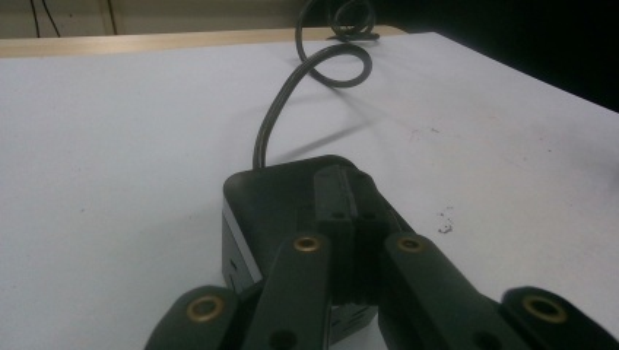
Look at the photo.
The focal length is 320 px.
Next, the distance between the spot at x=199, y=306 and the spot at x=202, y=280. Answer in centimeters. About 10.0 centimeters
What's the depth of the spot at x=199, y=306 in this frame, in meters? About 0.057 meters
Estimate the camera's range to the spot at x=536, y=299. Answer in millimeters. About 60 millimeters
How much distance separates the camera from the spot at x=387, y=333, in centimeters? About 7.5 centimeters
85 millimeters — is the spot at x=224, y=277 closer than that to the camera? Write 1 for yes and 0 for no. 0
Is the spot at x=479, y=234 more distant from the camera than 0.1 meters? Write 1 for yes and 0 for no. 1
